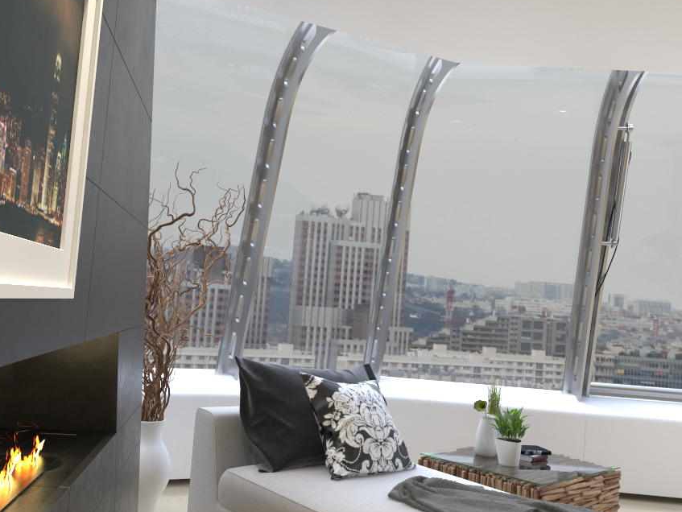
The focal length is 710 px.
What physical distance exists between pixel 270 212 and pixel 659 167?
308cm

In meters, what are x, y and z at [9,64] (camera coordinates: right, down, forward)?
(-0.54, -0.31, 1.16)

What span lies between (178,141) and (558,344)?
11.4 feet

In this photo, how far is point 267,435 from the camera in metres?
3.76

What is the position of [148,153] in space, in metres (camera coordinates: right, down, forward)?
(-0.81, -0.43, 3.01)

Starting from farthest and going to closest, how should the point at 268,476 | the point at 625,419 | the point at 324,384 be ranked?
the point at 625,419 > the point at 324,384 > the point at 268,476

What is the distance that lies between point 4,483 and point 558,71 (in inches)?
182

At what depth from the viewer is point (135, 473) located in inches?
139

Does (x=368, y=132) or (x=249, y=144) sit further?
(x=368, y=132)

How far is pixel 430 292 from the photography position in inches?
236

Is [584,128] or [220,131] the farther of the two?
[584,128]

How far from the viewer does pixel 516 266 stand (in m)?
5.88

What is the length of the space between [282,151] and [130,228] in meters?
2.45

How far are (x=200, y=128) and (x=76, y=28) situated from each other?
3472 millimetres

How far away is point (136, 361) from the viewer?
320 centimetres

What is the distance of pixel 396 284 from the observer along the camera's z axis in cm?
600

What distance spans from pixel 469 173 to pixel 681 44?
204cm

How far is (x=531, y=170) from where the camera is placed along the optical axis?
5.70 m

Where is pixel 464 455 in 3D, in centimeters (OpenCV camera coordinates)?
(79, 128, 457)

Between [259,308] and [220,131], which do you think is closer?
[220,131]

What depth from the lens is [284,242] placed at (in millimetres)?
5525

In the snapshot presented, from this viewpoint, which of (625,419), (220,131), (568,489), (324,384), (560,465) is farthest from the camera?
(625,419)

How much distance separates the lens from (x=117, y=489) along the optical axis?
292cm
